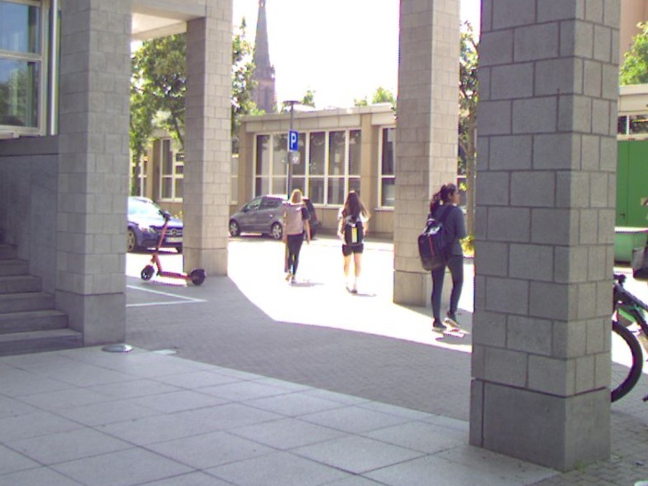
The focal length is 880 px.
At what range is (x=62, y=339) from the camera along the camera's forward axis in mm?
8670

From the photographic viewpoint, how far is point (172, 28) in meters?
17.6

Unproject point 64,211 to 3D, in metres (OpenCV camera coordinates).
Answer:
(-2.74, -0.32, 9.14)

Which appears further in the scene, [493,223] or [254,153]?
[254,153]

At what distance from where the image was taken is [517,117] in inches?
203

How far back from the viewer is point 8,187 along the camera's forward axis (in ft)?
33.2

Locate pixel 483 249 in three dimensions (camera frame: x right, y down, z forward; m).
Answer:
(0.94, 0.03, 5.33)

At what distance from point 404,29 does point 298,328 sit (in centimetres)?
504

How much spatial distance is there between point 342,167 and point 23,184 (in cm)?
2701

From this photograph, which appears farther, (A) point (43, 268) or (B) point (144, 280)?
(B) point (144, 280)

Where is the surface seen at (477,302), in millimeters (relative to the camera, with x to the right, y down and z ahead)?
(901, 333, 5294)

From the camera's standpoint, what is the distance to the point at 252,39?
36487 millimetres

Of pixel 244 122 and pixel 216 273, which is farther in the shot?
pixel 244 122

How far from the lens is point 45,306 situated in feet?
30.2

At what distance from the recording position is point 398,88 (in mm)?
12829

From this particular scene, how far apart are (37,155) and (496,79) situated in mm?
6007

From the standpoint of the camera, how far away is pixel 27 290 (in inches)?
369

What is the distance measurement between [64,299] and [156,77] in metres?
27.1

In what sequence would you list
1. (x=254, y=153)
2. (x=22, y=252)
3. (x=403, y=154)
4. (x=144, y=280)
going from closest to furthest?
(x=22, y=252)
(x=403, y=154)
(x=144, y=280)
(x=254, y=153)

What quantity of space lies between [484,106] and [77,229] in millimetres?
5073

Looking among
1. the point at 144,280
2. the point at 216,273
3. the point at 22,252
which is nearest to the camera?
the point at 22,252

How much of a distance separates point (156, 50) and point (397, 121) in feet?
77.3

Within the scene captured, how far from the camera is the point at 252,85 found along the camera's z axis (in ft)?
118
